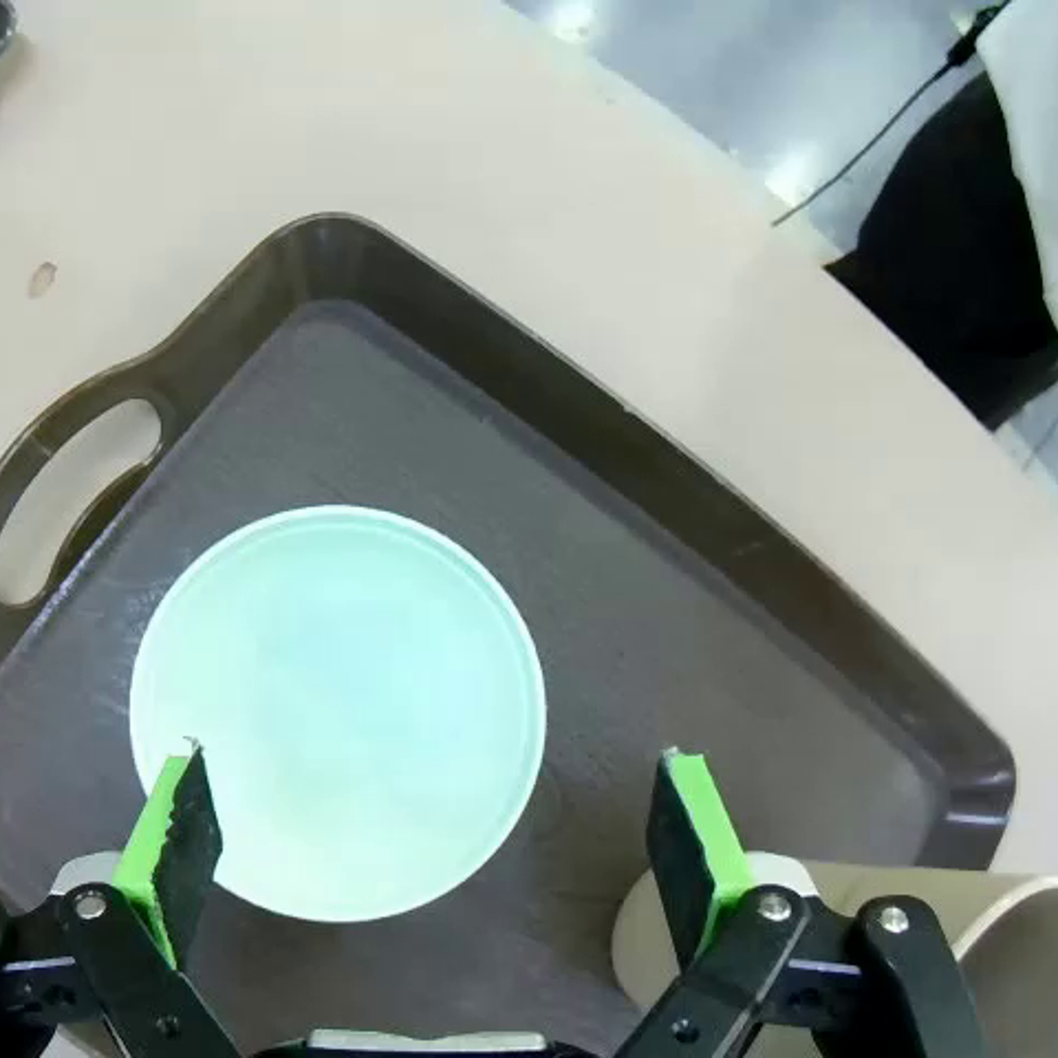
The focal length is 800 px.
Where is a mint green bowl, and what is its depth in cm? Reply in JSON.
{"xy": [336, 710], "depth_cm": 21.8}
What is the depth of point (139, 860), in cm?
10.2
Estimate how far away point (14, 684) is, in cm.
24.1
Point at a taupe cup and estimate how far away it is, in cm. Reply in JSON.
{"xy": [1030, 970], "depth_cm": 14.0}
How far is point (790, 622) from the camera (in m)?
0.29
